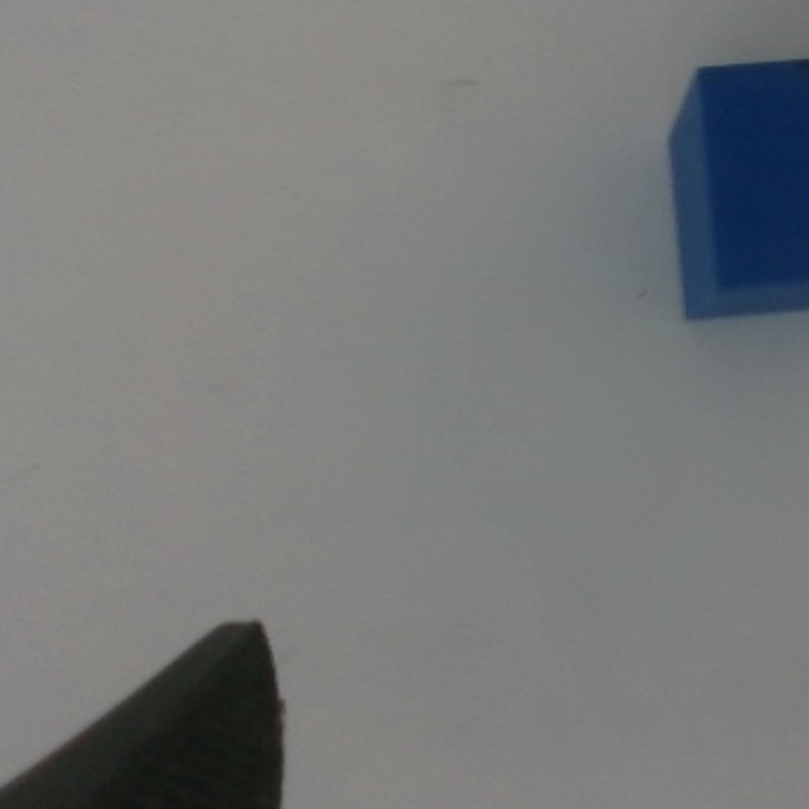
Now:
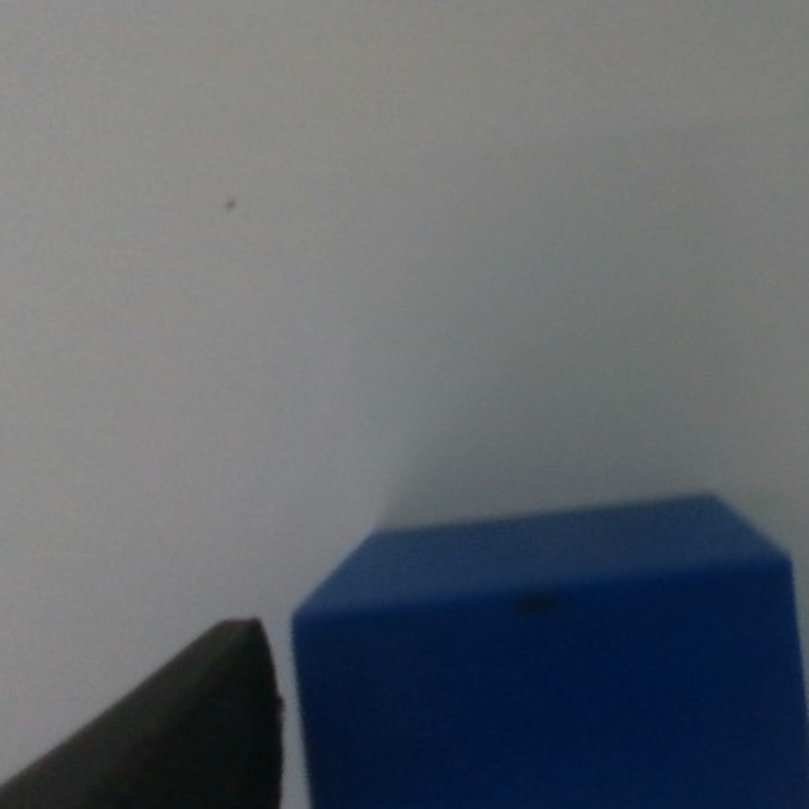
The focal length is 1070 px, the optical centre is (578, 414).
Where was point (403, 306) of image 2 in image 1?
[653, 34]
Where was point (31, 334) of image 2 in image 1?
[445, 42]
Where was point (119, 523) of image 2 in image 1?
[491, 150]
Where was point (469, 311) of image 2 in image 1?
[690, 39]
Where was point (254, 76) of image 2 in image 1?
out of view
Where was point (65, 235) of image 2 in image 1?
out of view
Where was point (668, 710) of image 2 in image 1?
out of view
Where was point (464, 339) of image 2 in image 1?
[688, 54]
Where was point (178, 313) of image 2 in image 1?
[527, 34]
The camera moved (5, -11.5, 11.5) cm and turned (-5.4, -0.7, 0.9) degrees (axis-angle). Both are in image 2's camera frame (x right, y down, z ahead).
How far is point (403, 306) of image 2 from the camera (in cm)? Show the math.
Match in image 1: (653, 34)
Lens distortion: small
Corrected for the turn = (653, 34) rotated by (5.4, 0.7, -0.9) degrees = (662, -86)
Parallax in y = -86 - 306 = -392 px
Pixels from centre = -86 - 414 = -500 px
Depth = (focal length · move down - pixels from centre · move ahead) / parallax = (1070 · (-11.5) - (-500) · 11.5) / (-392) = (-12305 - (-5750)) / (-392) = -6555 / (-392) = 16.7 cm
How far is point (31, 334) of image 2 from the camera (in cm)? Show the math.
Match in image 1: (445, 42)
Lens distortion: small
Corrected for the turn = (445, 42) rotated by (5.4, 0.7, -0.9) degrees = (447, -72)
Parallax in x = 447 - 31 = 416 px
Pixels from centre = 447 - 578 = -131 px
Depth = (focal length · move right - pixels from centre · move ahead) / parallax = (1070 · 5 - (-131) · 11.5) / 416 = (5350 - (-1506.5)) / 416 = 6856.5 / 416 = 16.5 cm
